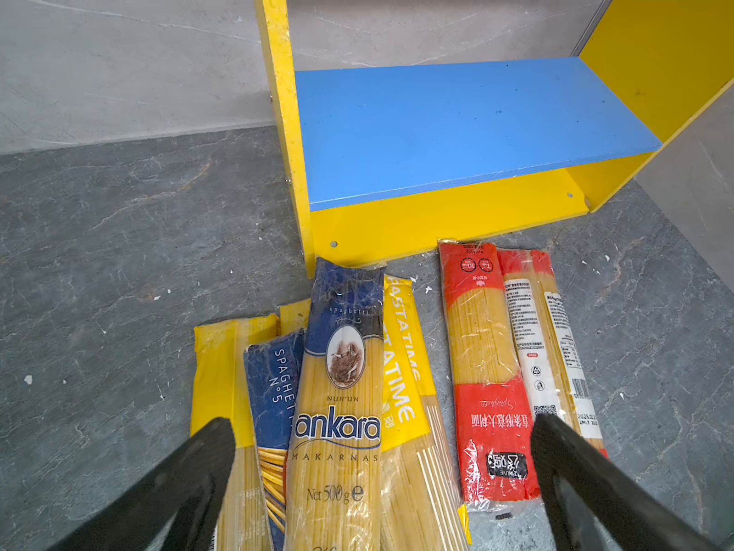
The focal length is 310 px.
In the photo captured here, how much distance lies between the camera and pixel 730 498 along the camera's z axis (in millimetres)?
344

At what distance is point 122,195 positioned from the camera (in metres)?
0.453

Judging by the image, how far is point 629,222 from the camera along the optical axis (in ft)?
1.710

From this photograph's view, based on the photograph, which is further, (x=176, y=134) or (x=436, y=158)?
(x=176, y=134)

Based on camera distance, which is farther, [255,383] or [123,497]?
[255,383]

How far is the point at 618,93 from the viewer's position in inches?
17.15

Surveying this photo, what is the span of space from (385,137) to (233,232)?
0.246 meters

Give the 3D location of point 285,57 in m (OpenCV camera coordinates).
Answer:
(-0.048, -0.122, 0.181)

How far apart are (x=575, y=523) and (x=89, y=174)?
62.6cm

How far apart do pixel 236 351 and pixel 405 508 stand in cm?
21.9

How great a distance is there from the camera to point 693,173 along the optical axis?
529mm

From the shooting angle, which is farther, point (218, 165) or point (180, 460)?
point (218, 165)

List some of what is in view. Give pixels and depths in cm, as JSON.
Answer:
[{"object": "counter", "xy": [86, 286], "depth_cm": 39.3}]

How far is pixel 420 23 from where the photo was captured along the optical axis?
50.2 centimetres

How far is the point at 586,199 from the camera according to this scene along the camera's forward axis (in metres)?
0.520

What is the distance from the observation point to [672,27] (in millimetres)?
358

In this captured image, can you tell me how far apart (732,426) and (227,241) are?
2.310ft

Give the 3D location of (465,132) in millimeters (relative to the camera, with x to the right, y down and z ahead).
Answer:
(122, -164, 365)
